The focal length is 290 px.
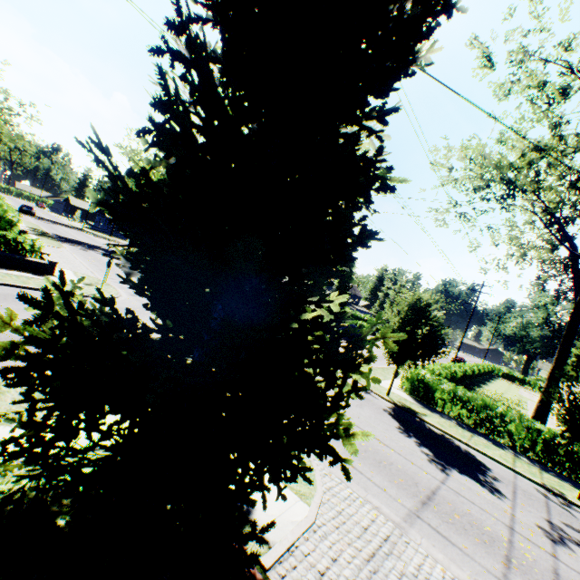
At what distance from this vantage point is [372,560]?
5.31 m

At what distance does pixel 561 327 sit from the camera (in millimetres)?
70562

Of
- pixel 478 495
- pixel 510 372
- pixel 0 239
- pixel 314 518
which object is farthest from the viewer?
pixel 510 372

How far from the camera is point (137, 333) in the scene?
310cm

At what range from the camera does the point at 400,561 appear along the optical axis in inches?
217

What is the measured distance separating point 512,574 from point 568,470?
1277 centimetres

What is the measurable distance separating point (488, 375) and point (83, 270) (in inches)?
2515

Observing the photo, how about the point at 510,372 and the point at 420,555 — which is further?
the point at 510,372

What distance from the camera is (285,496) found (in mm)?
4016

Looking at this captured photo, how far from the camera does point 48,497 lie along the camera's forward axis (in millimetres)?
4312

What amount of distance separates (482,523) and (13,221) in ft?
116

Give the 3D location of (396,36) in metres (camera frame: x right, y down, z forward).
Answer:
(1.42, -3.39, 3.88)

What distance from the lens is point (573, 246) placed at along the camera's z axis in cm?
1755

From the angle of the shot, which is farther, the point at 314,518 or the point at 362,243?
the point at 314,518

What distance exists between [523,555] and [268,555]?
6.73 metres

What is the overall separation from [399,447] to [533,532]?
3.87 metres

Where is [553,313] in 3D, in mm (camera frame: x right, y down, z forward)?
(60937, 5349, 67125)

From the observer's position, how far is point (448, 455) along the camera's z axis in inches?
447

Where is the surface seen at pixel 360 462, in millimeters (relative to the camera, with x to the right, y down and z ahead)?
(2072, 5093, 8555)

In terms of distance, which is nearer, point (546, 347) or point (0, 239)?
point (0, 239)

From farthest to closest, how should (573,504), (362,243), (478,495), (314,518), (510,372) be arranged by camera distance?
1. (510,372)
2. (573,504)
3. (478,495)
4. (314,518)
5. (362,243)

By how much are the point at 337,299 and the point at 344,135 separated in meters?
2.65

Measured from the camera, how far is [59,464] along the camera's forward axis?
384 centimetres
